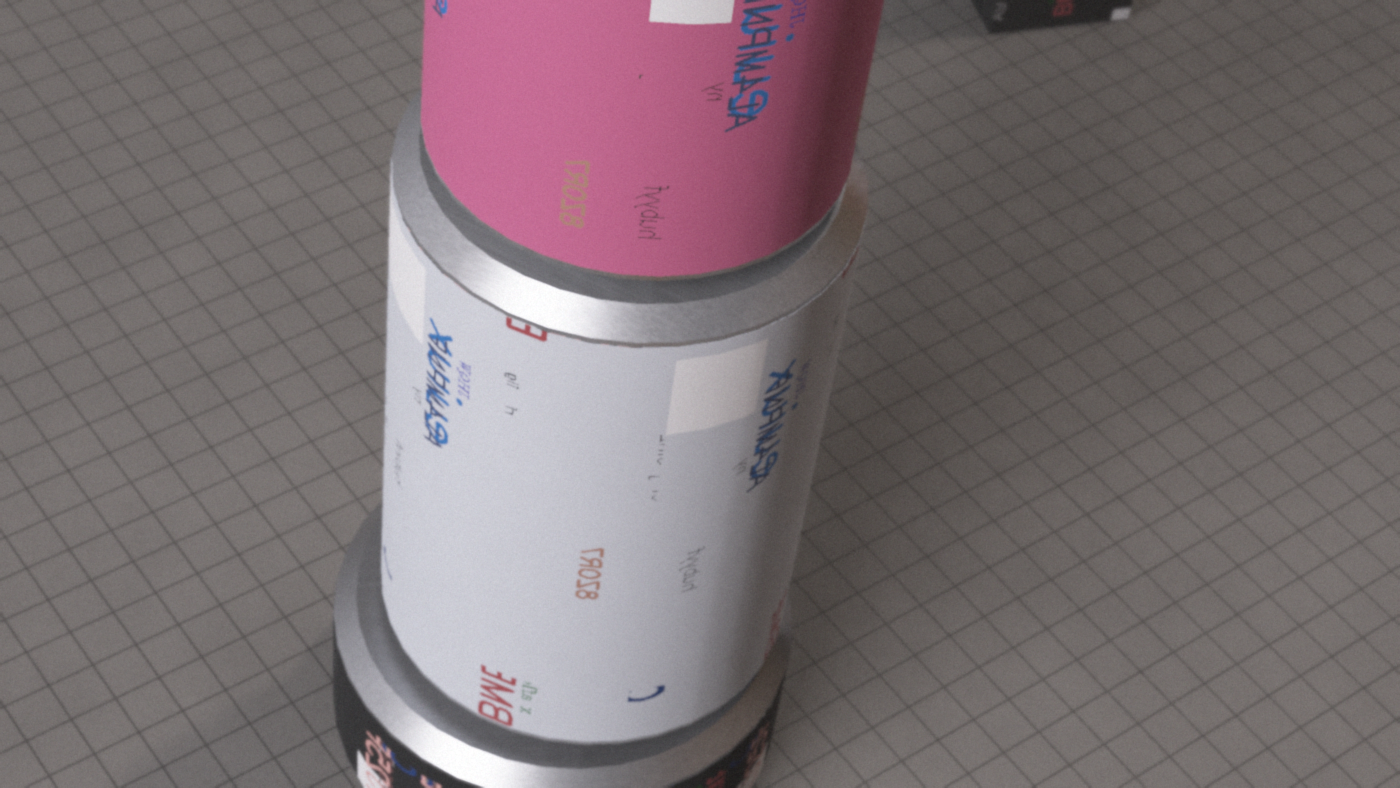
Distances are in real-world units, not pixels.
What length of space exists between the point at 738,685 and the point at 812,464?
0.160 ft

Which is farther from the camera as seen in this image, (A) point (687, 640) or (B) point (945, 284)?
(B) point (945, 284)

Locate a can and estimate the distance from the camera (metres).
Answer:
(596, 464), 0.401 metres

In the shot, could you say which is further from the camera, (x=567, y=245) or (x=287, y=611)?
(x=287, y=611)

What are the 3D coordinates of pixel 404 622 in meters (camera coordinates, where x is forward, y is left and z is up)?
(0.459, 0.052, -0.040)

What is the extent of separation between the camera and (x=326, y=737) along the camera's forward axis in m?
0.498

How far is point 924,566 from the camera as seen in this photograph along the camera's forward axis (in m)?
0.541

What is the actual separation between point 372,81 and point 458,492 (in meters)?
0.228

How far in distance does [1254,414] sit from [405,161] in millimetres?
251

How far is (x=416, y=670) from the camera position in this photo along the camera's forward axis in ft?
1.533

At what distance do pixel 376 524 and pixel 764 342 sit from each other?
12.6cm

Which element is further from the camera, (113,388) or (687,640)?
(113,388)

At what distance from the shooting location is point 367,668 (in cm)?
46.8

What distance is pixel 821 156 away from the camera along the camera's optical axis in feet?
1.234

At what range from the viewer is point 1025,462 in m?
0.564

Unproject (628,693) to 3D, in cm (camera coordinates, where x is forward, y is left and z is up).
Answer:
(44.6, 1.2, -5.1)

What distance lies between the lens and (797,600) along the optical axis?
532 millimetres

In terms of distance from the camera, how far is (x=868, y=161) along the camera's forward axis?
62.4 centimetres
